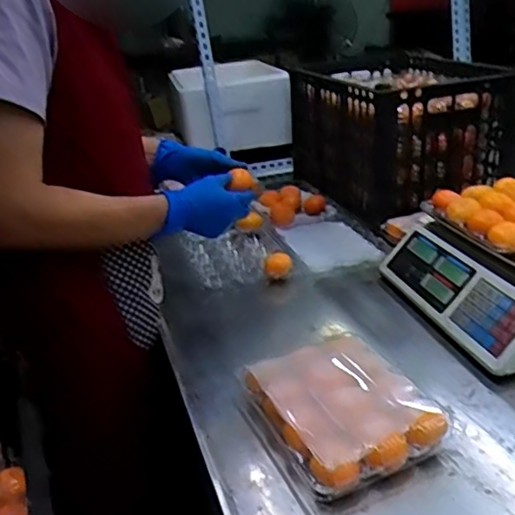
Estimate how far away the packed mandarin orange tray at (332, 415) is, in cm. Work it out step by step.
Edge pixels: (306, 345), (391, 474)
True size ≈ 17.2 cm
Size in pixels = √((391 − 306)² + (474 − 345)²) = 154 px
Focal length ≈ 590 px
Distance from the camera = focal length × true size / size in pixels = 590 × 17.2 / 154 = 65.9 cm
